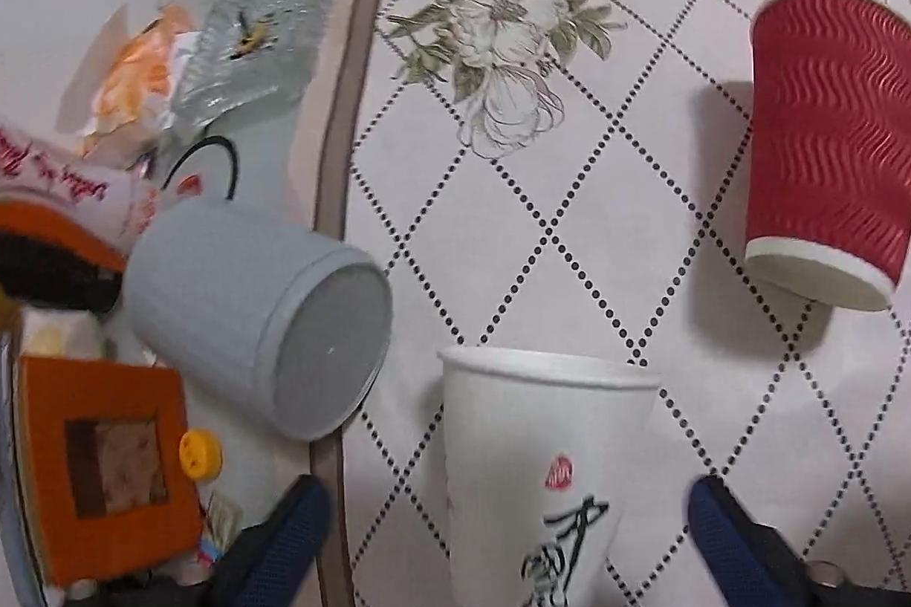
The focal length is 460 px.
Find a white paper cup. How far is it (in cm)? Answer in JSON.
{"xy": [542, 432], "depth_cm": 11.4}
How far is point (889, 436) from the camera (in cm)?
14.4
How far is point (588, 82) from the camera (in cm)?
18.8
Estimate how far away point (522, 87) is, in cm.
19.4
